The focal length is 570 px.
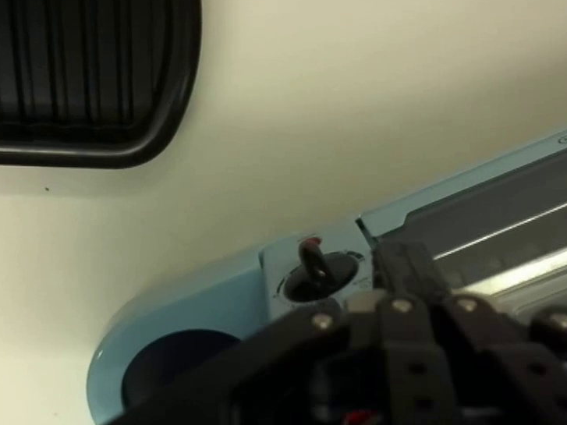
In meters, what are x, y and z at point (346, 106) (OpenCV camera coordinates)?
(0.038, -0.064, 0.346)

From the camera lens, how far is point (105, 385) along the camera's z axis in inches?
14.39

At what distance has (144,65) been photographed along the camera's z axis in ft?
1.065

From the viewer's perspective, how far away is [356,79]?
0.340 meters

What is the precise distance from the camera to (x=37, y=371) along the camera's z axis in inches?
15.51

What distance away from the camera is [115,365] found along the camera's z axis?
0.365m

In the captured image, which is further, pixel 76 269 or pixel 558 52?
pixel 76 269

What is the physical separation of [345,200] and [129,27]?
0.542ft

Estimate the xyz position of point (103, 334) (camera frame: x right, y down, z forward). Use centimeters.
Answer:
(-12.1, 8.2, 38.8)

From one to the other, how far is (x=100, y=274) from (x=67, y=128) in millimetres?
97

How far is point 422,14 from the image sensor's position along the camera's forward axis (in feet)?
1.082

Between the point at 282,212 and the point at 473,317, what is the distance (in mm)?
249

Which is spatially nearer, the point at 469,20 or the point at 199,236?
the point at 469,20

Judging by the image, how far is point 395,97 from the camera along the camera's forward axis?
0.346m

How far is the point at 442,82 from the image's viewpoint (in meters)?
0.345

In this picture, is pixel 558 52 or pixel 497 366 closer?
pixel 497 366

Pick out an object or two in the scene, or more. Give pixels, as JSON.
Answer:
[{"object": "knob", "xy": [323, 275]}]

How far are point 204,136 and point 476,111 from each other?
169 mm
